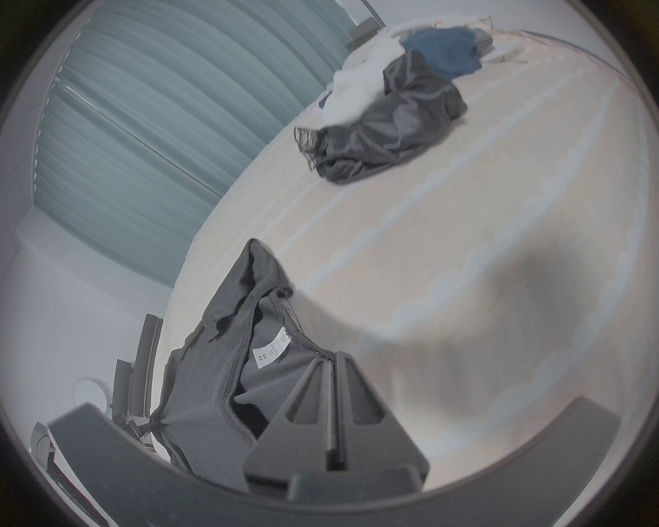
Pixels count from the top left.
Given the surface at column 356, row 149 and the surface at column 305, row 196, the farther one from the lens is the surface at column 305, row 196.
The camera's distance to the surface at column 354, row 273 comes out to 14.5 cm.
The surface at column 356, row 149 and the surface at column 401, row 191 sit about 7.3 cm from each other.
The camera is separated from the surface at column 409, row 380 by 8.8 cm.
